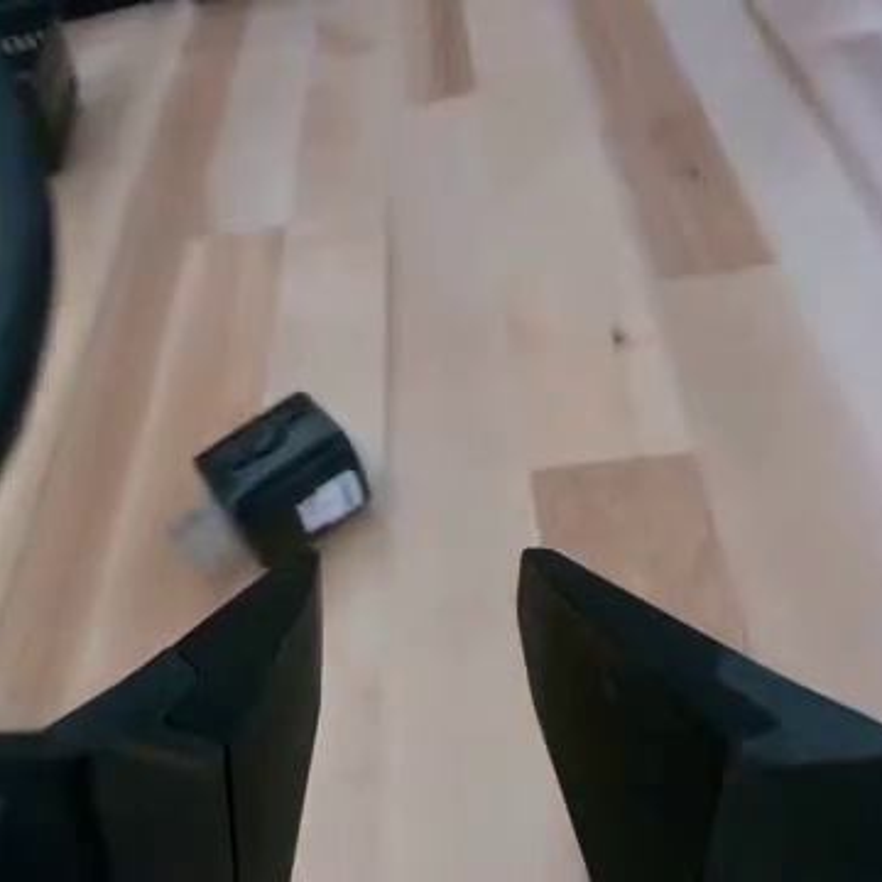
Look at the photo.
**Question:** Is the small black charger block at (282, 469) further left than the gripper is?
Options: No | Yes
**Answer:** Yes

**Question:** Quick check: fingertips to the small black charger block at (282, 469), along the approach axis, how far?
Options: 18cm | 10cm | 6cm
**Answer:** 10cm

